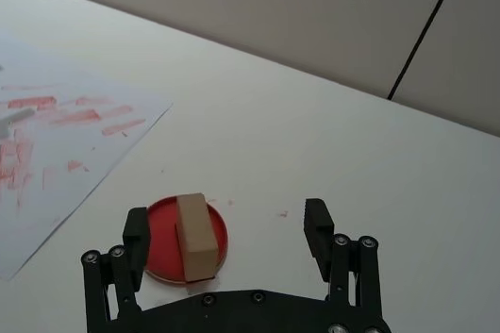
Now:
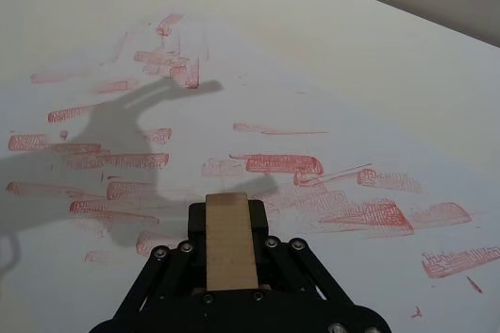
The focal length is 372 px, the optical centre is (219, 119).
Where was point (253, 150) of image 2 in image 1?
[13, 97]
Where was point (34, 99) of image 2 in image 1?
out of view
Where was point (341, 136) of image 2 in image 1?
[70, 84]
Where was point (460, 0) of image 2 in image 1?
[153, 4]
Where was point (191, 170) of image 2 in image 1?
out of view
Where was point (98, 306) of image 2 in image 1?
out of view
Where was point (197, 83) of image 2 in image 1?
out of view
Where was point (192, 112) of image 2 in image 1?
out of view
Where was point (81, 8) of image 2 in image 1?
out of view
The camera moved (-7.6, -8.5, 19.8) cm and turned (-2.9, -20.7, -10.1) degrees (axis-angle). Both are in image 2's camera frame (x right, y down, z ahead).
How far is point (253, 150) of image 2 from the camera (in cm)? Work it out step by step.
Same point in image 1: (13, 97)
Lens distortion: small
Corrected for the turn = (13, 97) rotated by (2.9, 20.7, 10.1) degrees = (171, 61)
Disparity in y = 61 - 150 = -89 px
Pixels from centre = 61 - 119 = -58 px
Depth = (focal length * move down - pixels from centre * move ahead) / disparity = (372 * (-8.5) - (-58) * 19.8) / (-89) = (-3162 - (-1148.4)) / (-89) = -2013.6 / (-89) = 22.6 cm
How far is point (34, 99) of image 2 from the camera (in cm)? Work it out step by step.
Same point in image 1: out of view, so can't triangulate
Depth: about 24.9 cm
